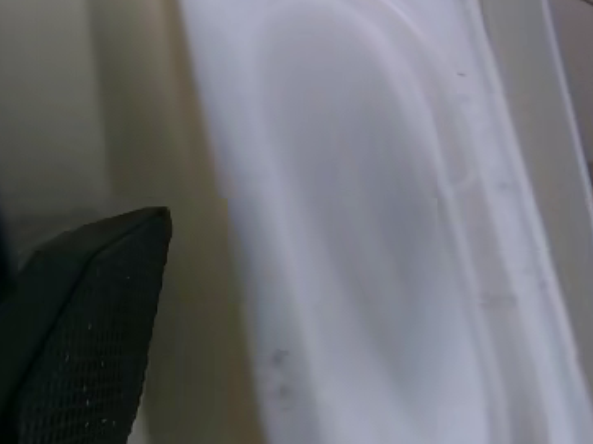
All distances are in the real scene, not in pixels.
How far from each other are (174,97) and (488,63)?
94mm

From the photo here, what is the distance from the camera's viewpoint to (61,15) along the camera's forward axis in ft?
0.39

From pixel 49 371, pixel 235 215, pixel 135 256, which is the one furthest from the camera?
pixel 235 215

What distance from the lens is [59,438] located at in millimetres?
65

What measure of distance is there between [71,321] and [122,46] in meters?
0.07

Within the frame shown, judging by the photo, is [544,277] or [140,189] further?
[544,277]

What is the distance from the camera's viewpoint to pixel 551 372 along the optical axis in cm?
16.0

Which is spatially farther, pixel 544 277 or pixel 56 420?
pixel 544 277

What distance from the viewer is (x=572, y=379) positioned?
0.523ft

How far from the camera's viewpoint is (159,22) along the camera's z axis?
0.13 m

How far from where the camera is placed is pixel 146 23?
128 millimetres

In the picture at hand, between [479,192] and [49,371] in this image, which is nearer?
[49,371]

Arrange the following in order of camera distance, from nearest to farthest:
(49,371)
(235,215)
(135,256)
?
(49,371) → (135,256) → (235,215)

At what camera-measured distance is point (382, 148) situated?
0.16 m

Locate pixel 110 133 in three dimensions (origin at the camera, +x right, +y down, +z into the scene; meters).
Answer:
(-0.034, -0.016, 0.117)

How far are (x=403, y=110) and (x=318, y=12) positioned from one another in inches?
1.30

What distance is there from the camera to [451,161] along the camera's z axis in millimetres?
165

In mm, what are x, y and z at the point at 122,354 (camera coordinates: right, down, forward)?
(-22, 16, 83)

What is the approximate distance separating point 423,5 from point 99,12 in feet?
0.29

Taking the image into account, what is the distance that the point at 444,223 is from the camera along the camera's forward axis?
6.32 inches

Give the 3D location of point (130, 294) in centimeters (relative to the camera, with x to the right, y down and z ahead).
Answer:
(-2.1, 0.9, 8.5)
